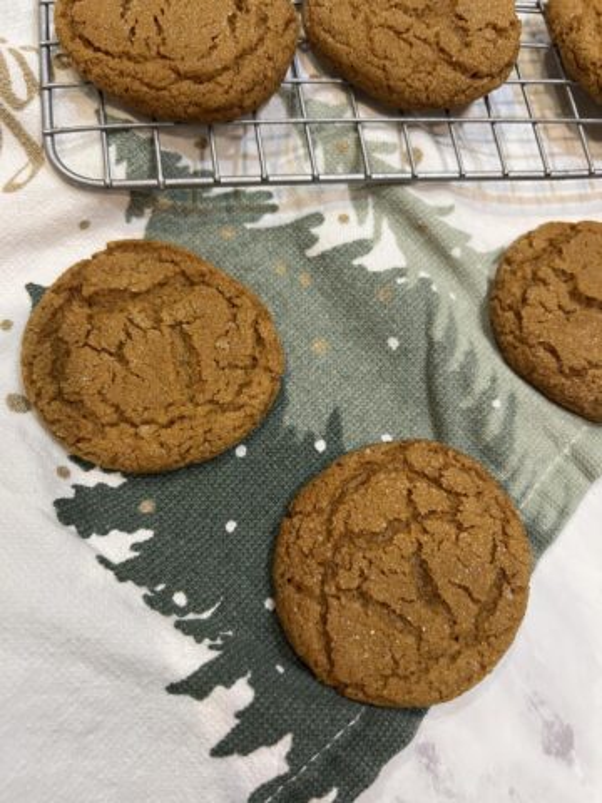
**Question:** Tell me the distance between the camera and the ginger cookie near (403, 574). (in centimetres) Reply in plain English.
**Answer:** I'd estimate 34.6 centimetres.

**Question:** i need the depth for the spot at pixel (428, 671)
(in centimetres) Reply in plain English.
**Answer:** The camera is 34.4 centimetres from the spot at pixel (428, 671).

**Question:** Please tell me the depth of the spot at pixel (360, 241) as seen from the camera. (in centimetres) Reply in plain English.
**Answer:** I'd estimate 39.5 centimetres.

